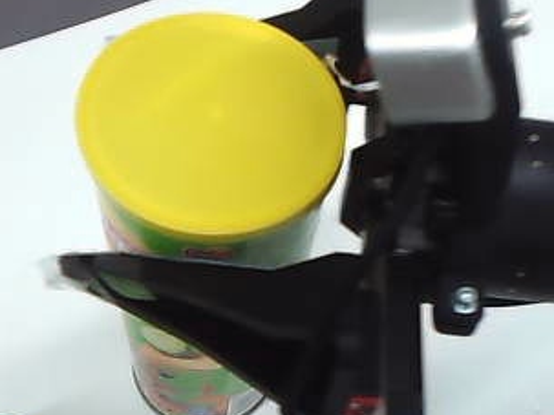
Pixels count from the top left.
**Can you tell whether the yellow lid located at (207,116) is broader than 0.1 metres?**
no

